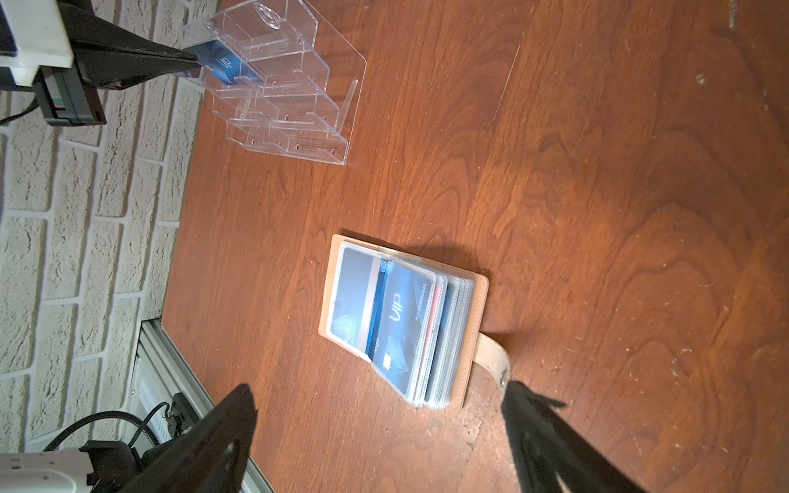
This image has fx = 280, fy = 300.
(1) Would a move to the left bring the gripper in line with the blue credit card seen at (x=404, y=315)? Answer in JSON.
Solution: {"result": false}
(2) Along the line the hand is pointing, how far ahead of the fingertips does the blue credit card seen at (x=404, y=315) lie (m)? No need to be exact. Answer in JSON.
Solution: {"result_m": 0.11}
